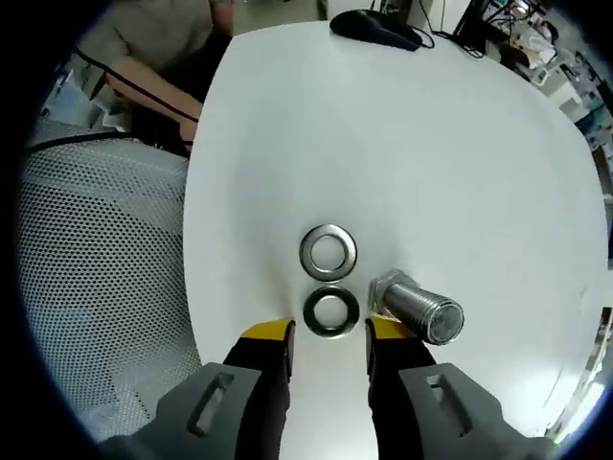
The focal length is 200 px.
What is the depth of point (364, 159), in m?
0.136
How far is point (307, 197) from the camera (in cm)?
13.4
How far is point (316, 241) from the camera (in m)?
0.130
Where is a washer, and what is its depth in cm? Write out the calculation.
Location: (332, 230)
Endpoints: (315, 227), (340, 279)
Span in the image = √((340 − 315)² + (279 − 227)²) = 58 px
True span ≈ 3.7 cm
Distance from the camera = focal length × true span / span in the image = 200 × 3.7 / 58 = 12.8 cm
